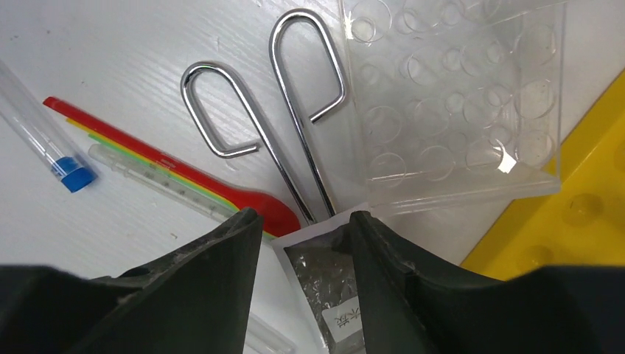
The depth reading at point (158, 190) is 175 mm.
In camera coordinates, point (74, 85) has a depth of 160 mm.
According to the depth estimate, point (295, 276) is 165 mm from the camera.
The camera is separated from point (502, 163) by 158 mm.
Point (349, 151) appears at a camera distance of 162 mm.
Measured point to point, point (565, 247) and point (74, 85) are 261 mm apart.
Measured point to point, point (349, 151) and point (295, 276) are 71 mm apart.
